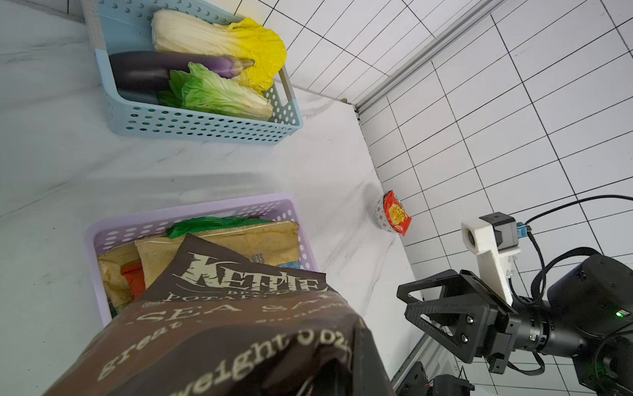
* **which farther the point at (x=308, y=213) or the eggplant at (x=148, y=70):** point at (x=308, y=213)
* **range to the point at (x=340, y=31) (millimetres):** 566
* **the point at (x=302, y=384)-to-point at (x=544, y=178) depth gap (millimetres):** 487
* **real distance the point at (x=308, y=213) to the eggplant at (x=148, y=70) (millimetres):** 349
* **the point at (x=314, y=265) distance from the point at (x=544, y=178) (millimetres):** 577
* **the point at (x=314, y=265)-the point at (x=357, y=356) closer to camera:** point at (x=357, y=356)
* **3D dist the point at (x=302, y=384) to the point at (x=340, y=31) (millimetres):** 635
